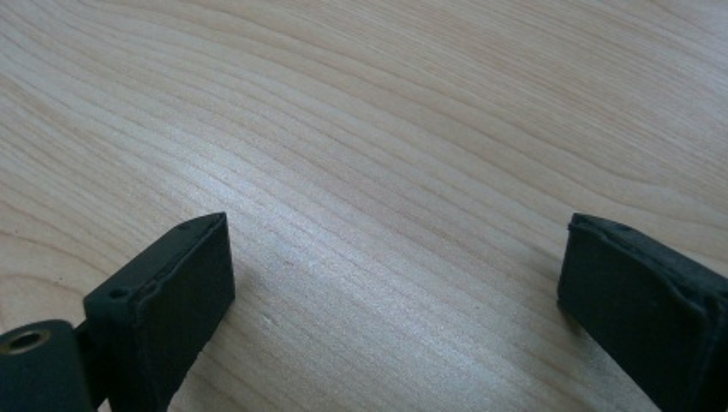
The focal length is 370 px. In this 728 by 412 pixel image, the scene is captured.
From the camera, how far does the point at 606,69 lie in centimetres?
13.7

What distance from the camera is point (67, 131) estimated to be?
12.5cm

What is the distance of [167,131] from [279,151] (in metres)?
0.04

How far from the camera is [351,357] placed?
3.67 inches

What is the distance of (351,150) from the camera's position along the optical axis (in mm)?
121

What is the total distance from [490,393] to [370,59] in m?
0.12

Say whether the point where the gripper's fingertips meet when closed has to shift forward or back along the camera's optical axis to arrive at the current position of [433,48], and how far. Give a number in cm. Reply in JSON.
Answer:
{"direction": "forward", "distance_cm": 3.0}

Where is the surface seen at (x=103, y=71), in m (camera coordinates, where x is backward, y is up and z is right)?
(-0.137, 0.050, -0.096)

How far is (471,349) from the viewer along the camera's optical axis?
94mm

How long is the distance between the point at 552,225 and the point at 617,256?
40 mm

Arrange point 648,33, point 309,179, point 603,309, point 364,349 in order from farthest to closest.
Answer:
1. point 648,33
2. point 309,179
3. point 364,349
4. point 603,309

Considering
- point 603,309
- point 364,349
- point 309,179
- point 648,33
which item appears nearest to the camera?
point 603,309

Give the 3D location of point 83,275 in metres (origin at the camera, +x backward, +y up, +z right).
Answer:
(-0.102, -0.019, -0.077)

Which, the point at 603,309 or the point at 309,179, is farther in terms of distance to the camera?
the point at 309,179

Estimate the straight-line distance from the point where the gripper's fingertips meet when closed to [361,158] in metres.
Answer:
0.02

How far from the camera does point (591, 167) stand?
118 millimetres

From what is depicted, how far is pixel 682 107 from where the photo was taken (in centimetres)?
12.8

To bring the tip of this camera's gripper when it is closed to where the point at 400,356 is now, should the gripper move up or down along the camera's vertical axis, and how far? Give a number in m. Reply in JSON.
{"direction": "down", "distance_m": 0.031}

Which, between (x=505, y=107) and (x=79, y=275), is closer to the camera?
(x=79, y=275)

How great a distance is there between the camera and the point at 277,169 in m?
0.12

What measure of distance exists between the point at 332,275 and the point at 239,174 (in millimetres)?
44

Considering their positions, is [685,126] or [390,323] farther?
[685,126]

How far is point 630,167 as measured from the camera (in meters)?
0.12

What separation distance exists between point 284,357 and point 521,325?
61 millimetres

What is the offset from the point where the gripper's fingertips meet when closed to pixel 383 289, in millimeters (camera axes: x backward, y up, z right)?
(12, -16, -3)

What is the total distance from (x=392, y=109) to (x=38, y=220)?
114 mm

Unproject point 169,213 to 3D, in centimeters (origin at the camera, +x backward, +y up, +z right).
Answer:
(-11.1, -0.2, -5.8)
